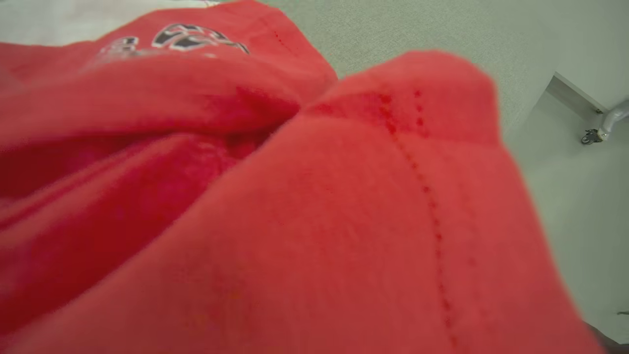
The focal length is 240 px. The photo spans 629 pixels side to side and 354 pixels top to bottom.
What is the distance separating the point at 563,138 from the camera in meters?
0.800

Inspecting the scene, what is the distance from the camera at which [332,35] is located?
255 mm

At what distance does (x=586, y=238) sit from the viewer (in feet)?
2.123

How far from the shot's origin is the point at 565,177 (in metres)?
0.726

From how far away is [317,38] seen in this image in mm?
249

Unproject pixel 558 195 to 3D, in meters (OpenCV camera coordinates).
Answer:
(0.718, 0.003, 0.690)

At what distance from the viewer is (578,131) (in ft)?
2.740

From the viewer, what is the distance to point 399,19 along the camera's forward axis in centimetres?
29.5

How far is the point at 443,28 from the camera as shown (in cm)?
30.3

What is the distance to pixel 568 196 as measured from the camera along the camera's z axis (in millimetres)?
696

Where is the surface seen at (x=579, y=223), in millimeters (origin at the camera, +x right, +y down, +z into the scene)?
(755, 83, 663)

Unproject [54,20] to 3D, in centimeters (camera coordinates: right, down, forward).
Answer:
(-22.4, -15.0, 19.2)
